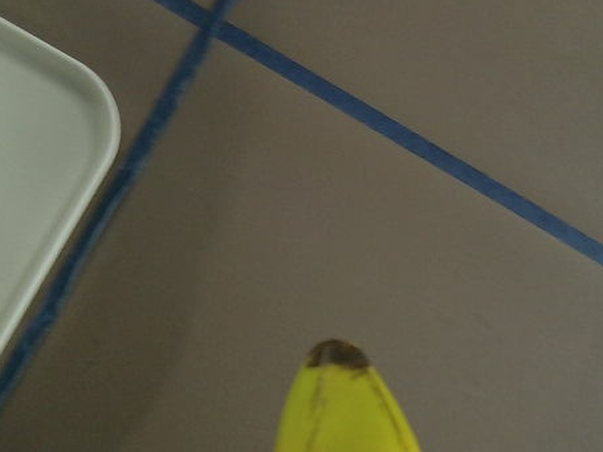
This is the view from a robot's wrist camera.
Input: the depth at the spot at (382, 39)?
Output: roughly 32.6 centimeters
Input: How much is the distance from the spot at (208, 214) to the spot at (438, 88)?
Output: roughly 13.7 centimeters
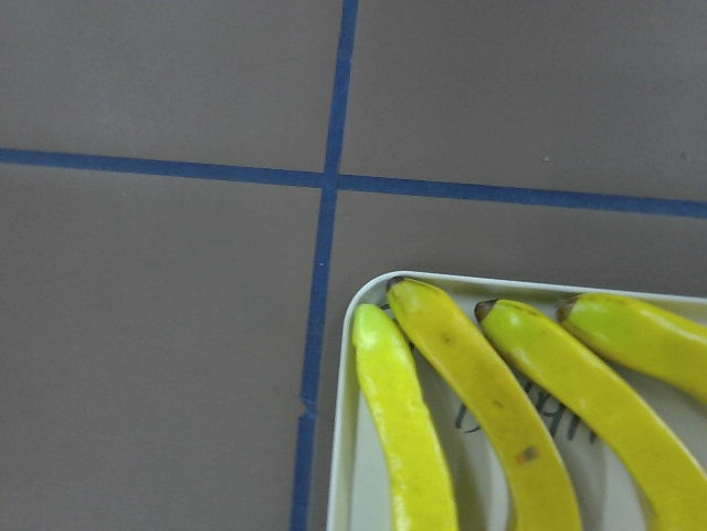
Input: the depth at the spot at (28, 97)?
Output: roughly 34.4 centimeters
Input: How much is the distance from the spot at (678, 267) to the spot at (70, 274)?
Output: roughly 36.4 centimeters
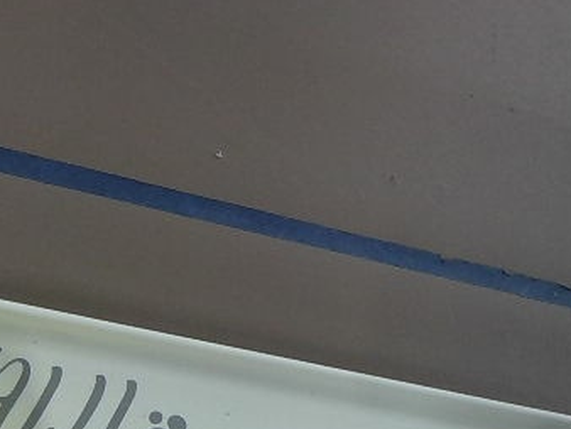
Input: the depth at the spot at (565, 14)?
Output: roughly 39.3 centimeters
Input: How much is the distance from the spot at (134, 298) to the spot at (570, 156)?
Output: roughly 21.6 centimeters
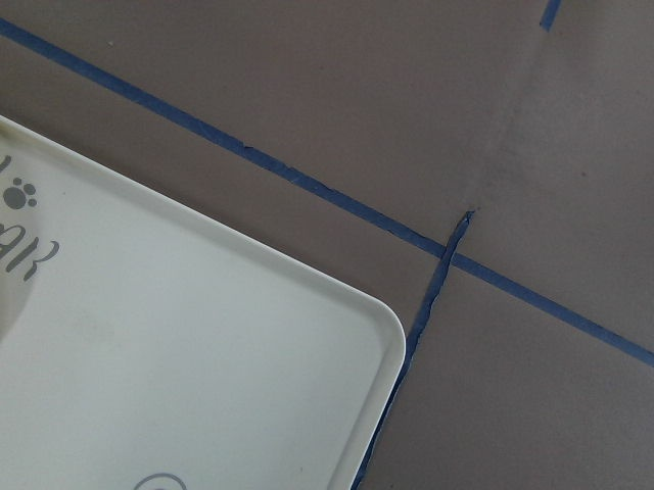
Input: the depth at the spot at (470, 348)?
Output: roughly 34.7 centimeters
Input: How much is the distance from the spot at (483, 224) to the spot at (175, 441)?
Output: roughly 26.3 centimeters
